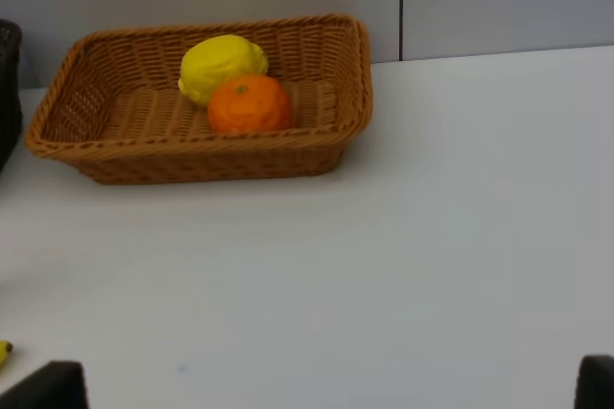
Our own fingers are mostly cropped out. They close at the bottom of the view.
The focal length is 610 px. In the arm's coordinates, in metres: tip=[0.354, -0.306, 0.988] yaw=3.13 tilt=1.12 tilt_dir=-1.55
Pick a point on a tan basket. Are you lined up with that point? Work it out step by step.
Tan basket: pixel (192, 158)
Where the gripper would land if lowered vertically: below the picture
Error right in the picture ≈ -0.125 m
Error up in the picture ≈ 0.350 m
Picture right, in the arm's axes = (cos(yaw), sin(yaw)) = (cos(3.13), sin(3.13)) = (-1.000, 0.012)
Picture up, in the arm's axes = (-sin(yaw), cos(yaw)) = (-0.012, -1.000)
Move = error right × picture right + error up × picture up = -0.125 × (-1.000, 0.012) + 0.350 × (-0.012, -1.000) = (0.121, -0.351) m
New position = tip + move = (0.354, -0.306) + (0.121, -0.351) = (0.475, -0.657) m
Distance to move = √(0.121² + (-0.351)²) = 0.371 m
Lined up (within 0.02 m)? 0.371 ≥ 0.02, so no
